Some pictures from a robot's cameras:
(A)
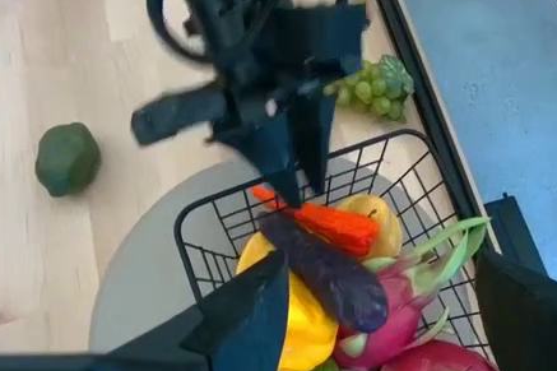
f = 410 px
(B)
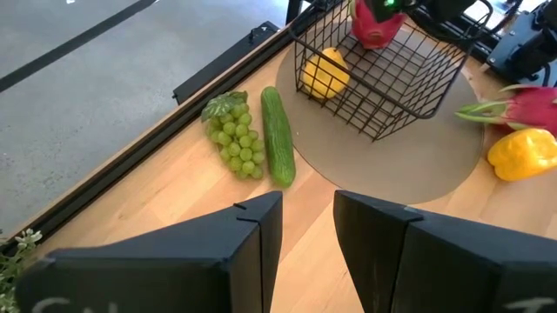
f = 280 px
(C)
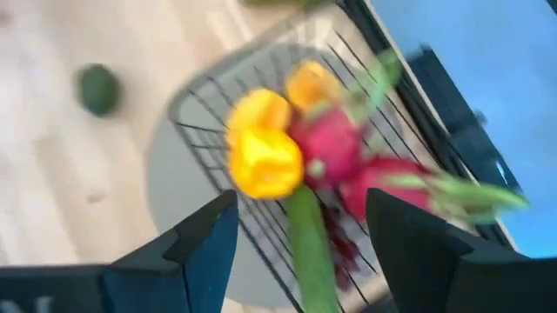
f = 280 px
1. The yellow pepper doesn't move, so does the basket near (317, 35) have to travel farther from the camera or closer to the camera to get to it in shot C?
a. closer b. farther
a.
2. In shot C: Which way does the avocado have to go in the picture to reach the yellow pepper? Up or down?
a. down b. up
a.
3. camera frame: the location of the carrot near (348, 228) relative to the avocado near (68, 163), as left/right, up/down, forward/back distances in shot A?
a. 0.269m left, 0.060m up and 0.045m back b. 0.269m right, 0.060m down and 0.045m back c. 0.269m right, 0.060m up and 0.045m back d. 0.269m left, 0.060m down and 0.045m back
b.
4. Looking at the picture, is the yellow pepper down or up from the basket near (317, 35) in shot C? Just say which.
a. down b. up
a.
